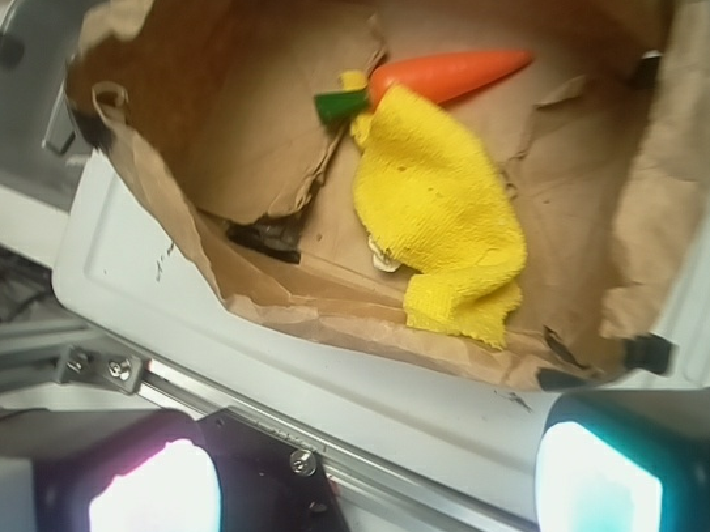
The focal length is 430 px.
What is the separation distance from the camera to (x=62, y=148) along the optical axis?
1.185ft

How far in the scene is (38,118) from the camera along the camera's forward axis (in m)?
0.361

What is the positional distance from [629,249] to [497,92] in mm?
172

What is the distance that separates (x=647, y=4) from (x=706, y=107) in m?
0.066

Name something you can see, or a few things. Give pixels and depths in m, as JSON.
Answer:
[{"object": "bag", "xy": [152, 174], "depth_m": 0.147}, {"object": "cloth", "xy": [442, 211], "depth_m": 0.217}]

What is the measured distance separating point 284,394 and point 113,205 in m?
0.180

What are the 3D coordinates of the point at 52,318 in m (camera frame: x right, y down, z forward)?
(-0.214, 0.036, 0.293)

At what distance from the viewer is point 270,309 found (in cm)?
13.2

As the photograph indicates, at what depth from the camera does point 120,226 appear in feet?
0.974

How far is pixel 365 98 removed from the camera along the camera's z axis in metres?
0.249

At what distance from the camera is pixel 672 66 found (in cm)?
13.2

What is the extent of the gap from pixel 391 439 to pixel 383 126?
0.578 feet

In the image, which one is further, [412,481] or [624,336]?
[412,481]

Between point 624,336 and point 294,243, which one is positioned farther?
point 294,243

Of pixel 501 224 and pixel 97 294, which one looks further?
pixel 97 294

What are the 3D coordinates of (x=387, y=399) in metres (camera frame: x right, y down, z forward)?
(0.020, 0.080, 0.255)

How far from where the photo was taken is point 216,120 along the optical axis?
0.279 m

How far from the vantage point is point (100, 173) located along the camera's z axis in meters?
0.304
